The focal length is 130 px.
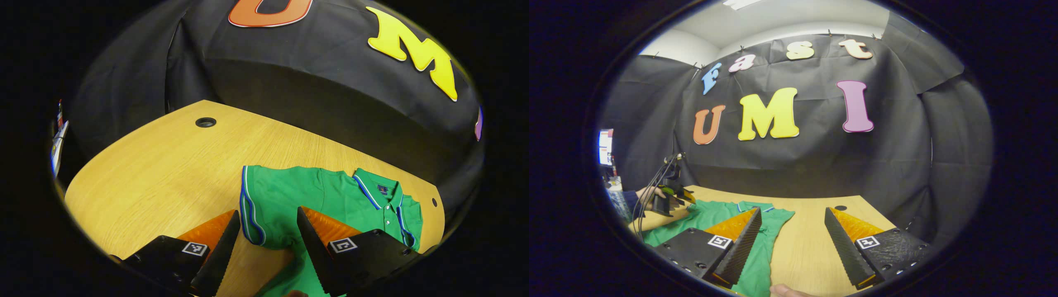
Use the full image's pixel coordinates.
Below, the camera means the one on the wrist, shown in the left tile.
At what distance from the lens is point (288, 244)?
5.16 inches

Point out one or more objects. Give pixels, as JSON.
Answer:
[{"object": "wooden table", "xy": [156, 165]}, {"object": "green shirt", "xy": [331, 197]}]
